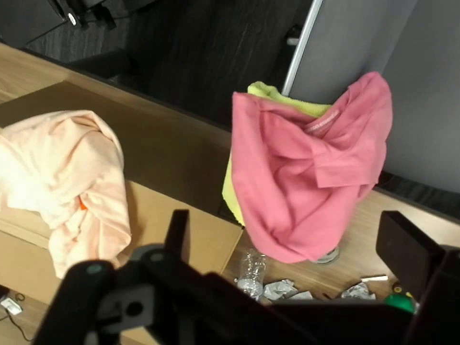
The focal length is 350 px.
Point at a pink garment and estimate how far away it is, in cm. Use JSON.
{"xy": [308, 178], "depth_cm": 33.7}
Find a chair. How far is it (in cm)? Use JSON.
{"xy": [447, 125], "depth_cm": 82.1}
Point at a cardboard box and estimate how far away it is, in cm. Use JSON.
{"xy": [153, 203], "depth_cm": 55.4}
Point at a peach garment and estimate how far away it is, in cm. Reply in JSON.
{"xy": [60, 187], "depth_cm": 52.3}
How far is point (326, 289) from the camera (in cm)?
89.7
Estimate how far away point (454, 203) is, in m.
1.483
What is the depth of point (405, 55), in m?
0.778
